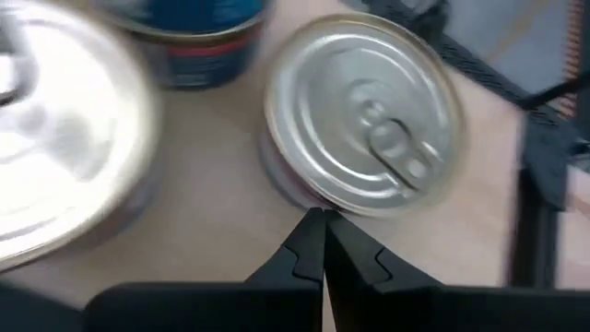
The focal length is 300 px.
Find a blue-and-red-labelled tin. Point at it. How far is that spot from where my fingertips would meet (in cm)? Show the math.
Where the fingertips would meet: at (325, 218), depth: about 10.9 cm
Blue-and-red-labelled tin: at (181, 17), depth: about 9.4 cm
Ahead = object depth - fingertip depth = 9.4 - 10.9 = -1.5 cm
Right of the fingertips: about -4.7 cm
Down from the fingertips: about -6.6 cm
Distance = sqrt(ahead^2 + right^2 + down^2) = sqrt((-1.5)^2 + (-4.7)^2 + (-6.6)^2) = 8.2 cm
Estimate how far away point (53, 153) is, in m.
0.081
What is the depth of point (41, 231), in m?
0.076
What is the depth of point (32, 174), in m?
0.079
